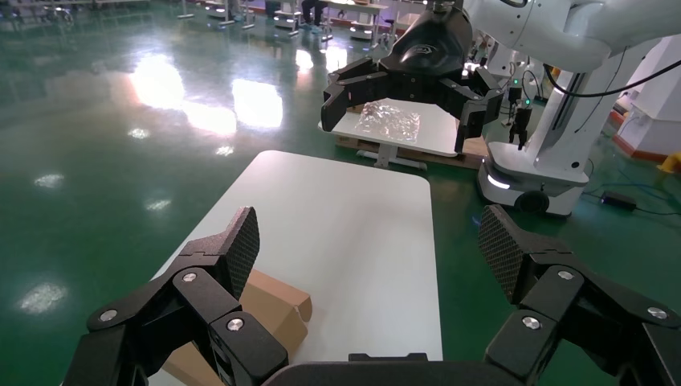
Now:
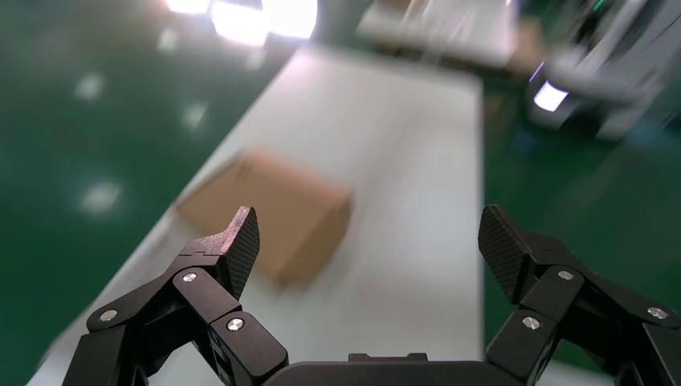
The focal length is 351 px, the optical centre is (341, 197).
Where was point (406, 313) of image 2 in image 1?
out of view
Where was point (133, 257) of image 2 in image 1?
out of view
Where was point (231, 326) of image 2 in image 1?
on the gripper
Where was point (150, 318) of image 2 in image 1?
on the gripper
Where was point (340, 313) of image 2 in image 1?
out of view
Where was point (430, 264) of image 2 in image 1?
out of view
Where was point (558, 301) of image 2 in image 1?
on the gripper
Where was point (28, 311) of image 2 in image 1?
out of view
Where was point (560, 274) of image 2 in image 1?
on the gripper
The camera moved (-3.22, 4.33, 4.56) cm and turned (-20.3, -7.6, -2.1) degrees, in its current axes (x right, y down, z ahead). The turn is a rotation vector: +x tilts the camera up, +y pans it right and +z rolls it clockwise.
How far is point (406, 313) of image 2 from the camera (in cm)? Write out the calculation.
Same point in image 1: out of view, so can't triangulate
Depth ≈ 50.5 cm
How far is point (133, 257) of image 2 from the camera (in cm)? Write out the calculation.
Same point in image 1: out of view, so can't triangulate
Depth ≈ 53.8 cm
